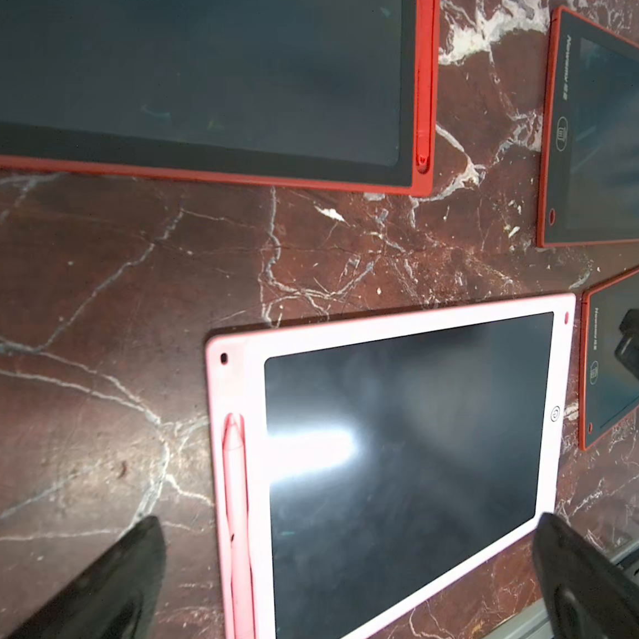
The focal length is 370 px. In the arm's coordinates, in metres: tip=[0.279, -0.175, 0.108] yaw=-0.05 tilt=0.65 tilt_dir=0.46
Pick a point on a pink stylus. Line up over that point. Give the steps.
Pink stylus: at (233, 427)
Going straight down, the gripper lands at: (241, 411)
Error right in the image ~ -0.005 m
Error up in the image ~ -0.005 m
Image right, in the arm's axes = (cos(yaw), sin(yaw)) = (cos(-0.05), sin(-0.05)) = (0.999, -0.050)
Image up, in the arm's axes = (-sin(yaw), cos(yaw)) = (0.050, 0.999)
Move = error right * image right + error up * image up = -0.005 * (0.999, -0.050) + (-0.005) * (0.050, 0.999) = (-0.005, -0.005) m
Goal = tip + move = (0.279, -0.175) + (-0.005, -0.005) = (0.274, -0.180) m
Length of the move = sqrt((-0.005)**2 + (-0.005)**2) = 0.007 m
Lined up already (within 0.02 m)? 0.007 < 0.02, so yes
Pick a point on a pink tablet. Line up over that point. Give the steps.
Pink tablet: at (388, 425)
Going straight down, the gripper lands at: (241, 411)
Error right in the image ~ 0.083 m
Error up in the image ~ -0.027 m
Image right, in the arm's axes = (cos(yaw), sin(yaw)) = (cos(-0.05), sin(-0.05)) = (0.999, -0.050)
Image up, in the arm's axes = (-sin(yaw), cos(yaw)) = (0.050, 0.999)
Move = error right * image right + error up * image up = 0.083 * (0.999, -0.050) + (-0.027) * (0.050, 0.999) = (0.082, -0.031) m
Goal = tip + move = (0.279, -0.175) + (0.082, -0.031) = (0.361, -0.206) m
Length of the move = sqrt(0.082**2 + (-0.031)**2) = 0.088 m
Lined up already (within 0.02 m)? 0.088 >= 0.02, so no
